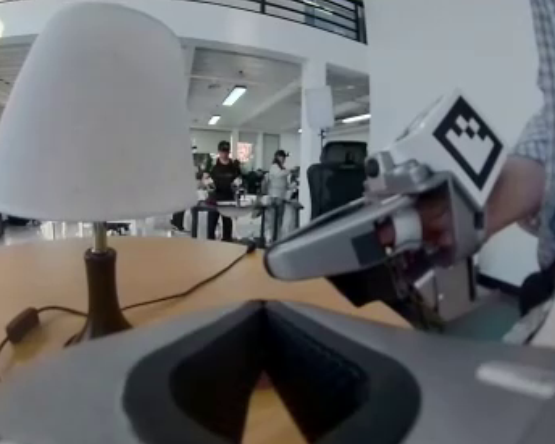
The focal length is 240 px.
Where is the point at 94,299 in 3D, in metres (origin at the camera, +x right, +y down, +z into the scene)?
(-0.171, 0.080, 0.194)

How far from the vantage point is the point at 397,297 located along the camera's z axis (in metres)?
0.202

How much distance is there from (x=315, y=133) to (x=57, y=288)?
8.206 ft

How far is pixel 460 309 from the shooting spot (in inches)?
6.55

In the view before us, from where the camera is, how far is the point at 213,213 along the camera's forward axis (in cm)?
278.1

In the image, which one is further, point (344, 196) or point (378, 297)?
point (344, 196)

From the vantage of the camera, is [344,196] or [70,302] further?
[344,196]

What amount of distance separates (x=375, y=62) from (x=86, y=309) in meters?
3.373

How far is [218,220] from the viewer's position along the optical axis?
2.922 meters

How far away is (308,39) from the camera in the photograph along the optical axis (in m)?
2.345

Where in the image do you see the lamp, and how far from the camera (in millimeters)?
(94, 121), 113 millimeters

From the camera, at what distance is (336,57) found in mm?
2515

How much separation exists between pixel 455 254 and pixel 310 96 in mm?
2278

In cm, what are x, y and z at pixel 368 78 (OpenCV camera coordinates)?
(126.3, -187.2, 282.9)

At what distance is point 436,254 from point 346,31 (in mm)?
3693

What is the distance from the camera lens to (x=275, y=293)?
1.368 ft

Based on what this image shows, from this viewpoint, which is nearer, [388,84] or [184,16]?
[184,16]

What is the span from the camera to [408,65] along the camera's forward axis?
6.825ft
